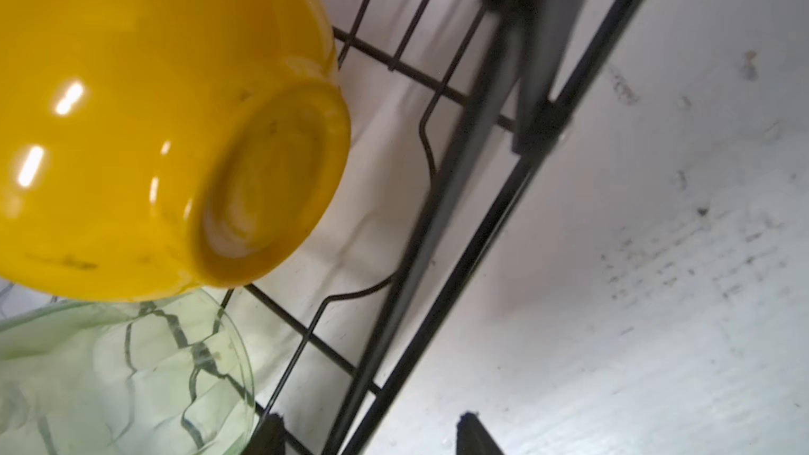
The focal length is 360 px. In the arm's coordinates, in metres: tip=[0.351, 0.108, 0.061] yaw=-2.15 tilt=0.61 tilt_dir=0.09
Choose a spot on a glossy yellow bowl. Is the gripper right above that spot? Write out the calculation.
Glossy yellow bowl: pixel (106, 113)
Spot straight below the gripper: (416, 365)
Gap right in the picture: about -0.030 m
Gap up in the picture: about 0.069 m
Picture right, in the arm's axes = (cos(yaw), sin(yaw)) = (cos(-2.15), sin(-2.15)) = (-0.547, -0.837)
Picture up, in the arm's axes = (-sin(yaw), cos(yaw)) = (0.837, -0.547)
Move = gap right * picture right + gap up * picture up = -0.030 * (-0.547, -0.837) + 0.069 * (0.837, -0.547) = (0.074, -0.013) m
Target = tip + move = (0.351, 0.108) + (0.074, -0.013) = (0.425, 0.095) m
Distance to move = sqrt(0.074^2 + (-0.013)^2) = 0.075 m
Lined up (within 0.02 m)? 0.075 >= 0.02, so no
